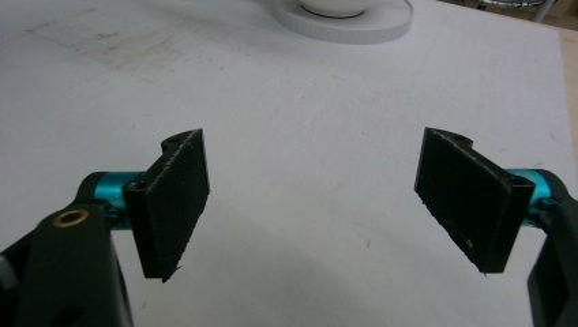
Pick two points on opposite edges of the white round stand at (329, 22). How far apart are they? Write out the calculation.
True span ≈ 14.5 cm
Opposite edges: (280, 22), (411, 22)
Apparent span = 411 - 280 = 131 px
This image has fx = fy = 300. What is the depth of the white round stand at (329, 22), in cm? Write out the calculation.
Depth = focal length · true span / apparent span = 300 · 14.5 / 131 = 33.2 cm
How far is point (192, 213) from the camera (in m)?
0.10
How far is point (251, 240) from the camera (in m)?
0.15
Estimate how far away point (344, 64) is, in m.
0.28
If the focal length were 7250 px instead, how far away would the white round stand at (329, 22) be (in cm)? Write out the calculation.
Depth = focal length · true span / apparent span = 7250 · 14.5 / 131 = 802.5 cm
